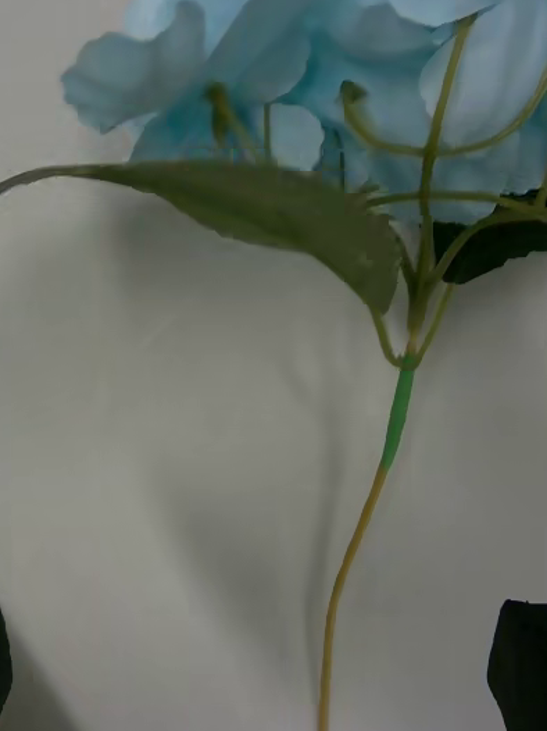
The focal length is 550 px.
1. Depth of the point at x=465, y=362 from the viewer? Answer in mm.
179mm
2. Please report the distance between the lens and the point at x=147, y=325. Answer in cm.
17.0cm
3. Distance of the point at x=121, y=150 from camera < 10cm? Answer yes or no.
no
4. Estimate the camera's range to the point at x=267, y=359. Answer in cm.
17.4cm
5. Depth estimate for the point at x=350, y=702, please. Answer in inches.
7.4in
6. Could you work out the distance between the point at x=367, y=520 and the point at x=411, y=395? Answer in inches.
1.7in
